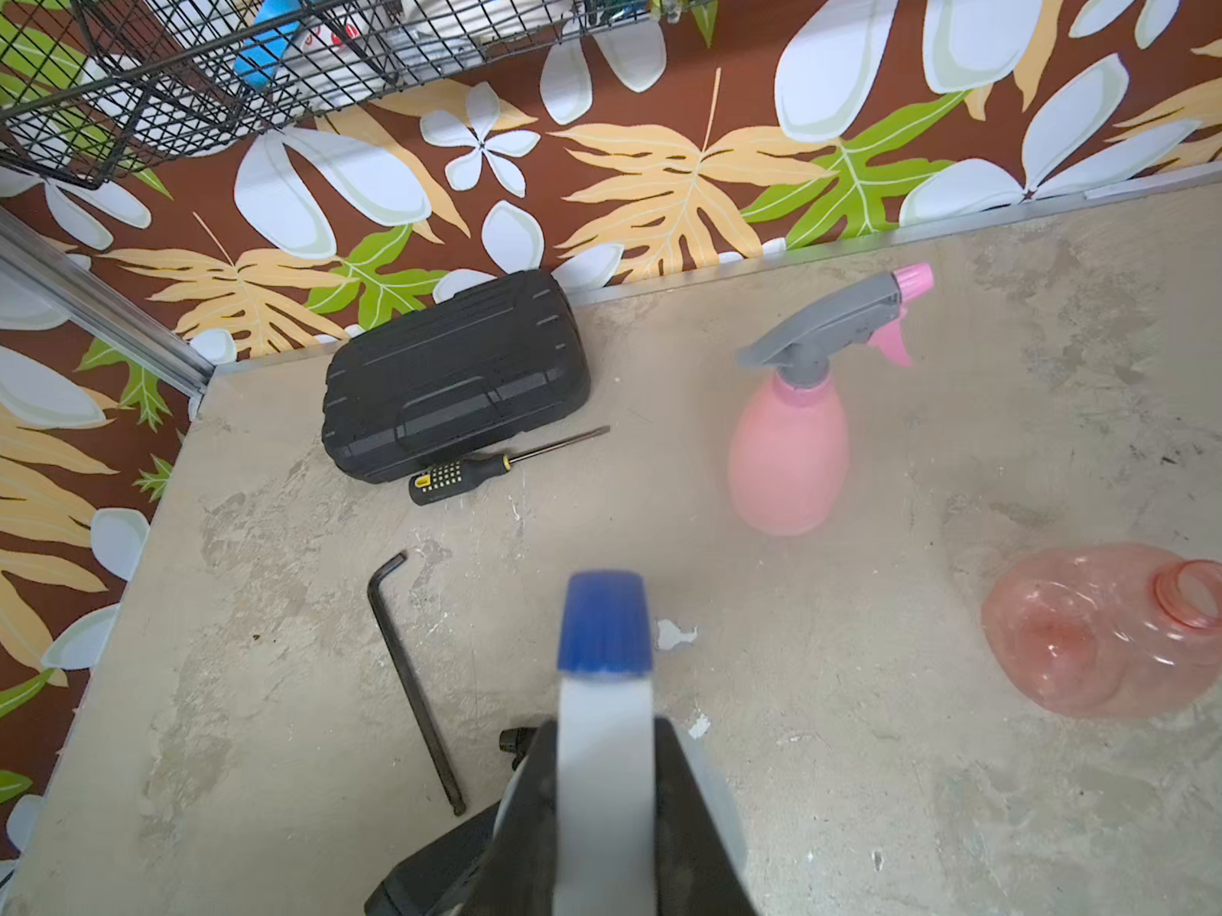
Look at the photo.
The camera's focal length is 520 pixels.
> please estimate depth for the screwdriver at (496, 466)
0.474 m
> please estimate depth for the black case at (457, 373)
0.457 m
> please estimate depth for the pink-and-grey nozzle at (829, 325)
0.251 m
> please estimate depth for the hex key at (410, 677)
0.419 m
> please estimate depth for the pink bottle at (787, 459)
0.324 m
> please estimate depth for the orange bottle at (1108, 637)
0.257 m
